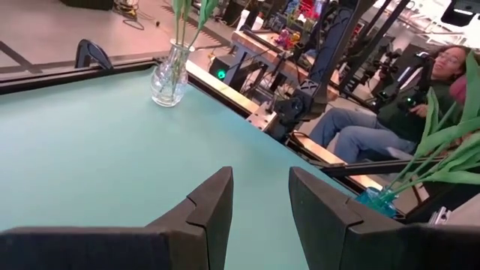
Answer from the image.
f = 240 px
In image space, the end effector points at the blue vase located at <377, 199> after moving down.
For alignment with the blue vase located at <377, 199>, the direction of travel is right.
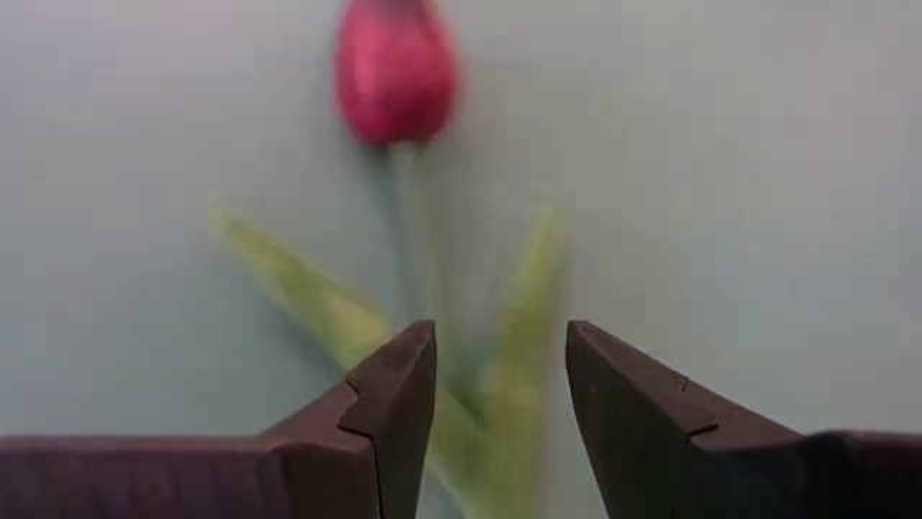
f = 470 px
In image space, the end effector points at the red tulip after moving up.
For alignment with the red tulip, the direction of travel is left.
